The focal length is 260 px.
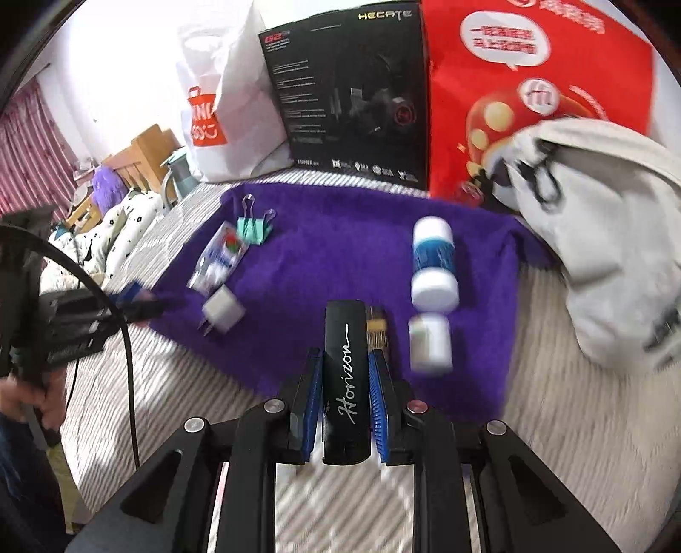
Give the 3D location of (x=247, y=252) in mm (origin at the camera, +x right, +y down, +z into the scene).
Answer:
(-111, -42, 281)

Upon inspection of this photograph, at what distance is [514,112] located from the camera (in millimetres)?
151

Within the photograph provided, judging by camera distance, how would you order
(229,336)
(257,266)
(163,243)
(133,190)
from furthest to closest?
1. (133,190)
2. (163,243)
3. (257,266)
4. (229,336)

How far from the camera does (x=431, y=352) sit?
6.20 inches

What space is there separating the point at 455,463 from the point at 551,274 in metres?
0.24

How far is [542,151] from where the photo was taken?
0.13m

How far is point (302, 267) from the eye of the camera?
0.830 ft

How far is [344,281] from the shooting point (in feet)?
0.77

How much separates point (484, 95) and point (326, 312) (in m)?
0.23

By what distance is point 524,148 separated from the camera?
142mm

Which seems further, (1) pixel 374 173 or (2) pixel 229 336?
(1) pixel 374 173

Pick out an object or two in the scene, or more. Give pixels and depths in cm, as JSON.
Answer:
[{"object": "dark gold-trimmed tube", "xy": [377, 328], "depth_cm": 19.2}]

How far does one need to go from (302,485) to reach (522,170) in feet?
0.92

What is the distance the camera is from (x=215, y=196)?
397 millimetres

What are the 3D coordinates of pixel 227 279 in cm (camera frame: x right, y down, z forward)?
(-12.7, -1.1, 26.2)

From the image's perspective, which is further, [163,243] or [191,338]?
[163,243]

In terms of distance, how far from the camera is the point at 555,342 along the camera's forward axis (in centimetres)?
16.8

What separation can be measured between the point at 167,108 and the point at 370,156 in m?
0.80
